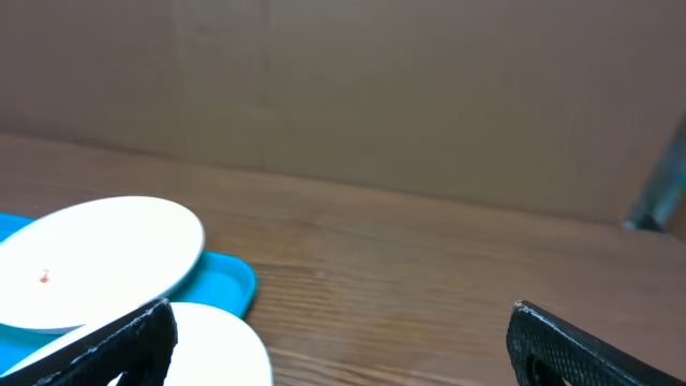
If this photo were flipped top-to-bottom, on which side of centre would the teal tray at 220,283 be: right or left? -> left
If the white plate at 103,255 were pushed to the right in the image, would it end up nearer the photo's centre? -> yes
